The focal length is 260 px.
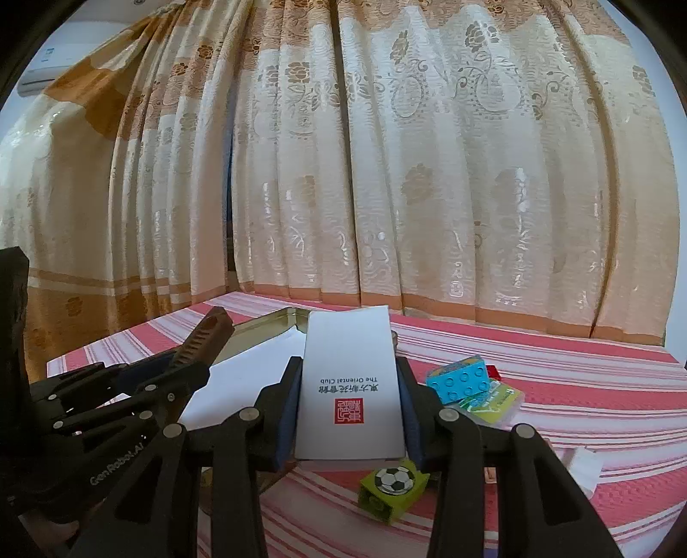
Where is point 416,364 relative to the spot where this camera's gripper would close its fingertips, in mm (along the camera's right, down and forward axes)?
(95, 58, 217)

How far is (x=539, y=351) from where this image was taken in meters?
0.34

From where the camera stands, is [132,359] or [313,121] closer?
[132,359]

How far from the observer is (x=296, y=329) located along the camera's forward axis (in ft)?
1.42

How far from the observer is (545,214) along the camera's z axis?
35.1cm

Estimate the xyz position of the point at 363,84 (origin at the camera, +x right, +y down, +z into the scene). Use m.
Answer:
(0.034, -0.424, 0.403)

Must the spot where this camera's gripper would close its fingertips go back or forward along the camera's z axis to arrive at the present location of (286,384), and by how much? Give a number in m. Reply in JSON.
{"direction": "back", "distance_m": 0.035}

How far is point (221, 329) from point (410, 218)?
0.42m

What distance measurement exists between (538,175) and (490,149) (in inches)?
3.89

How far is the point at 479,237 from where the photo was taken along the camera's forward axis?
1.435 feet

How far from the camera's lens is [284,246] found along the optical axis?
617 mm

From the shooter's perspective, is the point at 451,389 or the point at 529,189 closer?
the point at 451,389

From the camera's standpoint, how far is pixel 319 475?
0.17 meters

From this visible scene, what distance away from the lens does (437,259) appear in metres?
0.48

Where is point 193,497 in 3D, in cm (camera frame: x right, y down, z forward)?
(-4.4, 5.8, 5.0)

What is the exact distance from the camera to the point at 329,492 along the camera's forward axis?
0.16 meters

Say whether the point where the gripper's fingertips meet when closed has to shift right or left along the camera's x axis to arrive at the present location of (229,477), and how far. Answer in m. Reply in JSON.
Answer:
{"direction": "left", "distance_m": 0.030}

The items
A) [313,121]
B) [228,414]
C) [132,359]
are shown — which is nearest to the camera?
[228,414]

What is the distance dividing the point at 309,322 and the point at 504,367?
0.32 meters

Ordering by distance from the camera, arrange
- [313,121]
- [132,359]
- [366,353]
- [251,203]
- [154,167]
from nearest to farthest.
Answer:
[366,353] < [132,359] < [313,121] < [251,203] < [154,167]

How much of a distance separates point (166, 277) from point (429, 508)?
102.0cm

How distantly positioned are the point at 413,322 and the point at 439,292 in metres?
0.08

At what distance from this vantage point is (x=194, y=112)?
62.8cm

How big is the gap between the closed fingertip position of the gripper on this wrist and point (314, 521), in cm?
12.0

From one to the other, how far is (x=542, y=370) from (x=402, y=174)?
0.44 m

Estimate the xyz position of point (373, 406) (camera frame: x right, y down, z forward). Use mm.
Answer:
(10, 42, 93)

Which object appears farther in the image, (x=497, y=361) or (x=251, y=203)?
(x=251, y=203)
